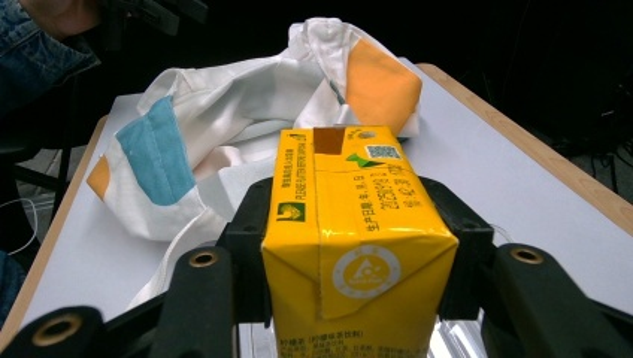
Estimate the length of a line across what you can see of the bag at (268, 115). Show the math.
Actual span: about 30.9 cm
Edges: (113, 212), (381, 46)
Span in the image = sqrt((381 - 113)^2 + (212 - 46)^2) = 315 px
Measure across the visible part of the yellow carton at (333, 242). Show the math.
Actual span: about 4.2 cm
Edges: (263, 242), (457, 242)
Span in the image = 457 - 263 = 194 px
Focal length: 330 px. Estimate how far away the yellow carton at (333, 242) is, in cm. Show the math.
Depth = focal length * actual span / span in the image = 330 * 4.2 / 194 = 7.1 cm
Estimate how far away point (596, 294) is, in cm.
24.7
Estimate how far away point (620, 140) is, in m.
1.41
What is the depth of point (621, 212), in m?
0.33
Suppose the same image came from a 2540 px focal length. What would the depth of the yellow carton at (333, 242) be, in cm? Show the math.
Depth = focal length * actual span / span in the image = 2540 * 4.2 / 194 = 55.0 cm
